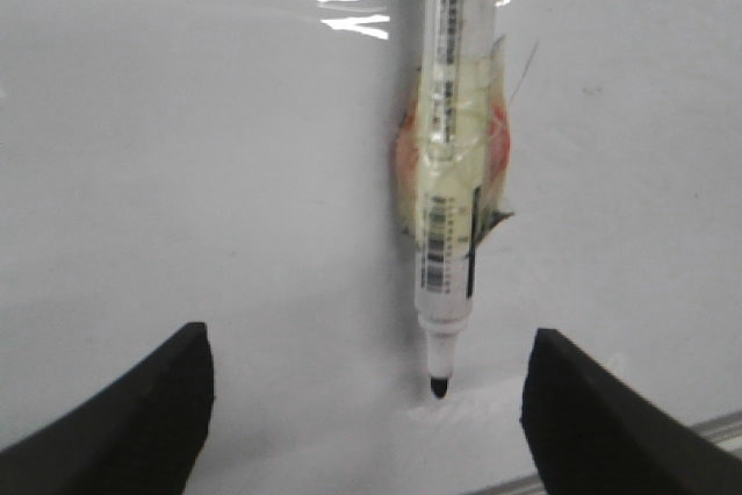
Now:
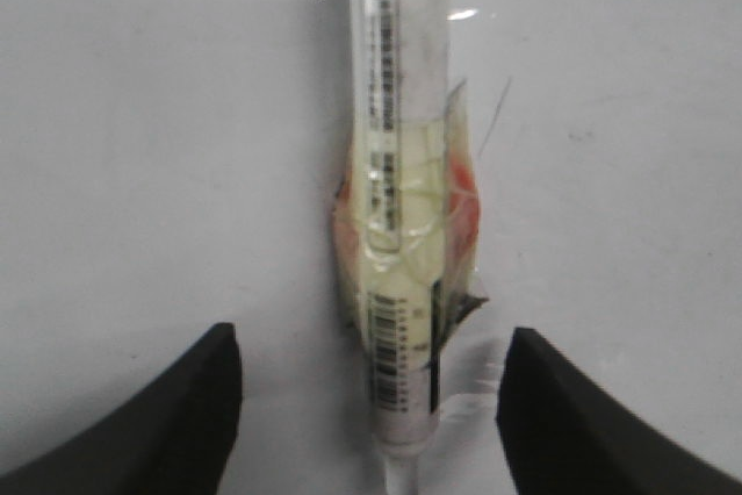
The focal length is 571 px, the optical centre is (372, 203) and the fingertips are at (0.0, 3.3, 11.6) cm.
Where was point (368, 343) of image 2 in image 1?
[421, 239]
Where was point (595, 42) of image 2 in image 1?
[605, 15]
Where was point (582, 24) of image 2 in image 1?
[595, 0]
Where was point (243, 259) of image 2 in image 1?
[321, 179]
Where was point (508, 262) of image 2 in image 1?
[529, 193]
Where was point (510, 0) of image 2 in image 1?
out of view
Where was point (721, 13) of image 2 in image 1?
out of view
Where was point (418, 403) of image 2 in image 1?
[458, 287]
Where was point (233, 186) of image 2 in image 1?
[317, 119]
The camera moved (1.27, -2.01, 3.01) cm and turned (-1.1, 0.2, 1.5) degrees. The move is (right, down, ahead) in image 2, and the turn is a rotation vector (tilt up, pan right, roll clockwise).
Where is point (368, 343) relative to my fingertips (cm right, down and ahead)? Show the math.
Match in image 1: (421, 239)
Lens distortion: small
Corrected for the turn = (421, 239) rotated by (1.1, -0.2, -1.5) degrees = (420, 227)
Disparity in y = 227 - 343 = -116 px
Pixels from centre = 227 - 203 = 24 px
Depth = (focal length * move down - pixels from centre * move ahead) / disparity = (571 * (-2.01) - 24 * 3.01) / (-116) = (-1147.71 - 72.24) / (-116) = -1219.95 / (-116) = 10.5 cm
Right of the camera = (x - centre x) * depth / focal length = (368 - 372) * 10.5 / 571 = -0.1 cm
Down from the camera = (y - centre y) * depth / focal length = (343 - 203) * 10.5 / 571 = 2.6 cm
From the fingertips = (right, down, depth) - fingertips = (-0.1, 2.6, 10.5) - (0.0, 3.3, 11.6) = (-0.1, -0.7, -1.1) cm
Between the fingers? maybe
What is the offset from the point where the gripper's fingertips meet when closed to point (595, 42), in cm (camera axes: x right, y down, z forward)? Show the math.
Match in image 1: (605, 15)
Lens distortion: small
Corrected for the turn = (605, 15) rotated by (1.1, -0.2, -1.5) degrees = (599, -3)
Disparity in y = -3 - 42 = -45 px
Pixels from centre = -3 - 203 = -206 px
Depth = (focal length * move down - pixels from centre * move ahead) / disparity = (571 * (-2.01) - (-206) * 3.01) / (-45) = (-1147.71 - (-620.06)) / (-45) = -527.65 / (-45) = 11.7 cm
Right of the camera = (x - centre x) * depth / focal length = (595 - 372) * 11.7 / 571 = 4.6 cm
Down from the camera = (y - centre y) * depth / focal length = (42 - 203) * 11.7 / 571 = -3.3 cm
From the fingertips = (right, down, depth) - fingertips = (4.6, -3.3, 11.7) - (0.0, 3.3, 11.6) = (4.6, -6.6, 0.1) cm
Between the fingers? no
